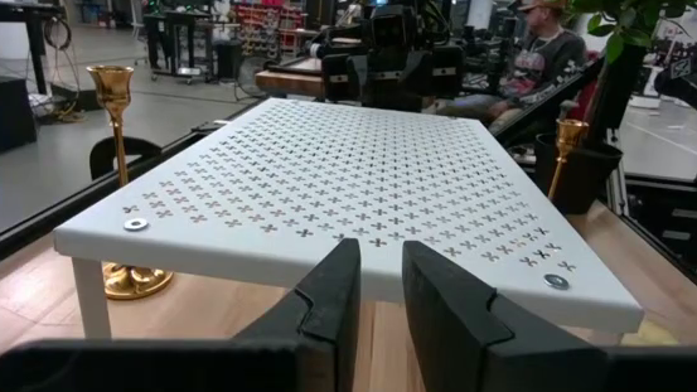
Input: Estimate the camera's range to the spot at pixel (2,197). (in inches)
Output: Approximately 93.0 inches
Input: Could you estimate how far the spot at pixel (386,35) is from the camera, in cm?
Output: Approximately 53.3 centimetres
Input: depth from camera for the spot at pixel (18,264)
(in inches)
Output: Approximately 15.3 inches
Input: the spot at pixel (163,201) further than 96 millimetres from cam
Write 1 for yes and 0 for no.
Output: 1
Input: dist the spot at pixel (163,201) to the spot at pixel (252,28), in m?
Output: Approximately 4.982 metres
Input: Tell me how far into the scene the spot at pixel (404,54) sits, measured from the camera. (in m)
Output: Approximately 0.531 metres
